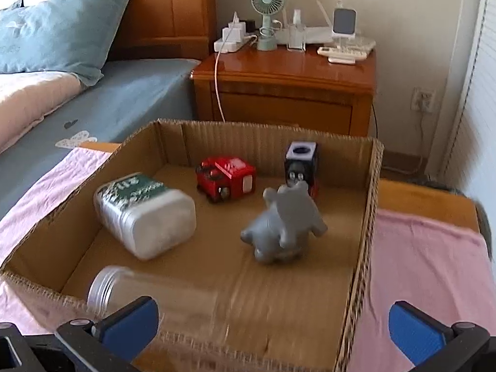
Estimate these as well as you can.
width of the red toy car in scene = 5.9 cm.
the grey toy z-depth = 25.3 cm.
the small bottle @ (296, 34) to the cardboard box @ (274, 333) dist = 94.6 cm.
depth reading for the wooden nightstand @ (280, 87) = 83.9 cm.
